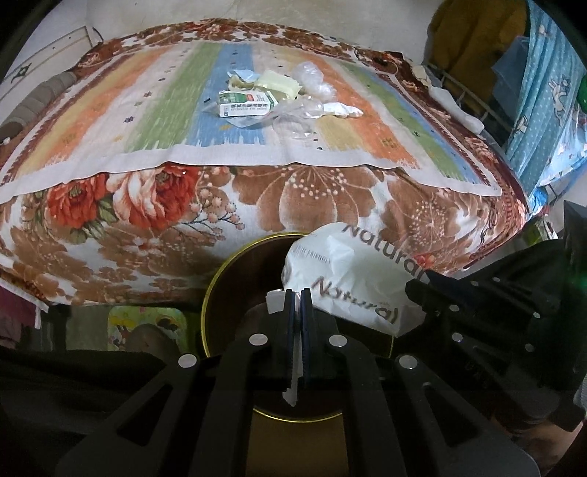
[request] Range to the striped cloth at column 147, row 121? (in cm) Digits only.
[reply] 28.0
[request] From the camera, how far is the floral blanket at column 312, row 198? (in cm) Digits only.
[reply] 29.2
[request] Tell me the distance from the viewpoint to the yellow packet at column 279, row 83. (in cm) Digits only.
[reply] 35.7
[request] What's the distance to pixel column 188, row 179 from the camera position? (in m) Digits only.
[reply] 0.243
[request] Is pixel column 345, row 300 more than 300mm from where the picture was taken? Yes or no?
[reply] no
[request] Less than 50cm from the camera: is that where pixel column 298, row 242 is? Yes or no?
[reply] yes
